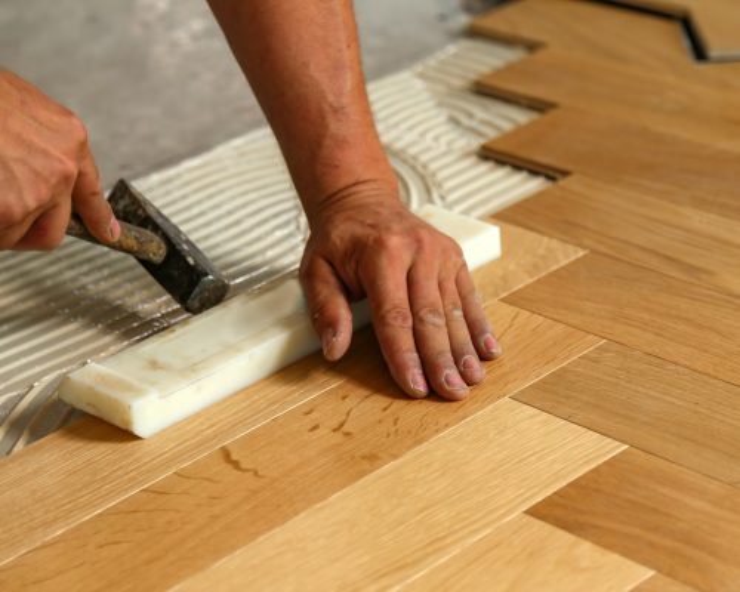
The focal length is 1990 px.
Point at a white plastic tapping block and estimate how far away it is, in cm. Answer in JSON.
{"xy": [228, 348], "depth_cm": 163.8}
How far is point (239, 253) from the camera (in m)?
1.891
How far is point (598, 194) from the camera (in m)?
1.927
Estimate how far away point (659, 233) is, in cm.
184.0
